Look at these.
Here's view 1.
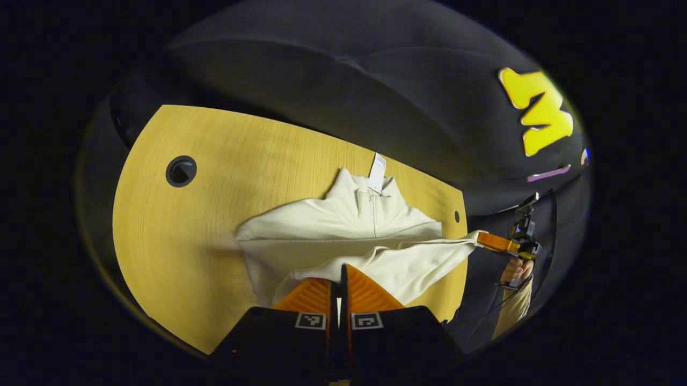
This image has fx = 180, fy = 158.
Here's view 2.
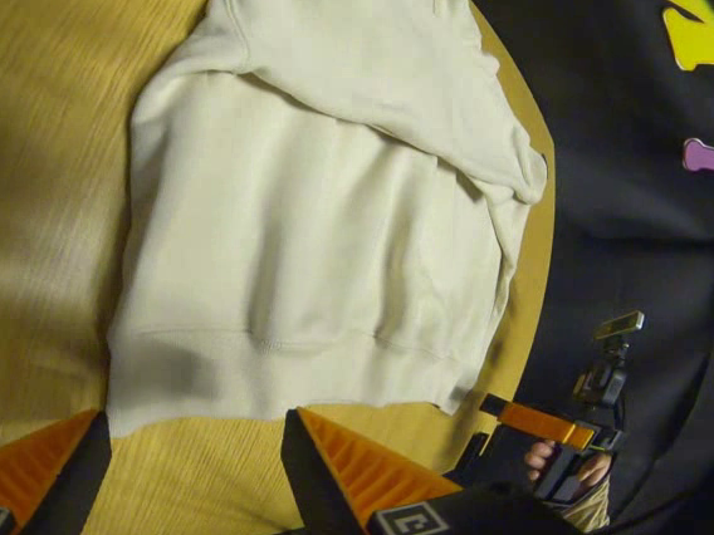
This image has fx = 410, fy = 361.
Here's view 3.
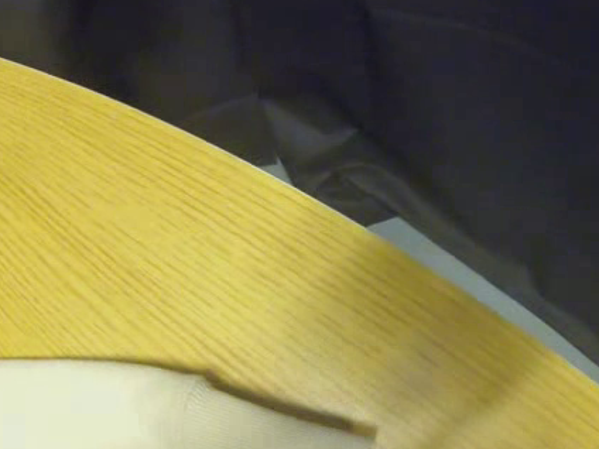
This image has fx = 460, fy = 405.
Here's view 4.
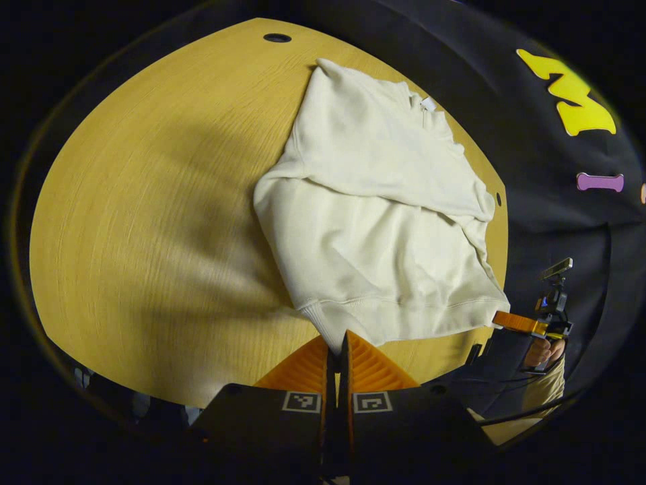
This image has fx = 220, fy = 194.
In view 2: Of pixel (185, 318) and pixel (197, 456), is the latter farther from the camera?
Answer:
Yes
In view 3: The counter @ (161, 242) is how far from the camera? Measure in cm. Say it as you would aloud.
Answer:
Eighteen centimetres
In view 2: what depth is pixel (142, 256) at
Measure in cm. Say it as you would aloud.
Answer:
Fourteen centimetres
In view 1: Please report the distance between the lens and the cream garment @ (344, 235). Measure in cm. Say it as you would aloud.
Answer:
Twenty-nine centimetres
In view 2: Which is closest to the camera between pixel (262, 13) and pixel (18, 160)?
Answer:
Pixel (18, 160)
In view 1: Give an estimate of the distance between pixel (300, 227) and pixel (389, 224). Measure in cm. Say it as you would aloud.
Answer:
Nineteen centimetres
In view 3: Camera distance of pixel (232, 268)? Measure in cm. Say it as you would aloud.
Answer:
Seventeen centimetres
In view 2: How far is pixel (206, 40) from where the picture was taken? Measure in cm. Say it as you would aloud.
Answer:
Fifteen centimetres
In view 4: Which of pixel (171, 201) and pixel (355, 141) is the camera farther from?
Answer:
Pixel (355, 141)
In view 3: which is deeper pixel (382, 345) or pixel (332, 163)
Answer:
Pixel (332, 163)
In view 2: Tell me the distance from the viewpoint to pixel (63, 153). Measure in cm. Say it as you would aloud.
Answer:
Eleven centimetres
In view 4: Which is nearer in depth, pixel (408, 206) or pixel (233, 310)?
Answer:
Pixel (233, 310)
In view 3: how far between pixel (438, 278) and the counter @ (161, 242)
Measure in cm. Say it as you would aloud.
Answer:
Eleven centimetres
